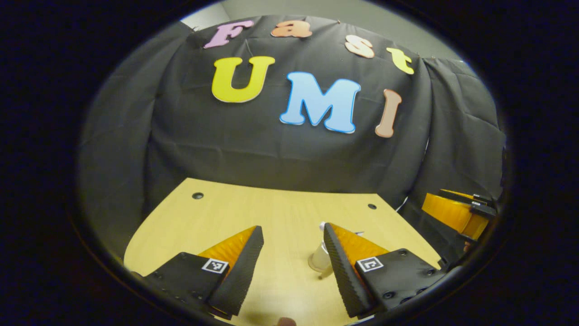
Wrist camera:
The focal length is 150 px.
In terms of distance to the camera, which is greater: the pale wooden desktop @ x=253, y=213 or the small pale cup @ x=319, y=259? the pale wooden desktop
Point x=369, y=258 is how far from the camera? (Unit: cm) 6.4 centimetres
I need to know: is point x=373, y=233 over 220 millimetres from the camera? yes
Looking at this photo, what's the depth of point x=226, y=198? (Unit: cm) 63.4 centimetres
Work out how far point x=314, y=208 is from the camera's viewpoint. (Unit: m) 0.677 metres
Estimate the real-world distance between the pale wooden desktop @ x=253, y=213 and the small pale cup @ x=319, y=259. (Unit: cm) 35.5 centimetres
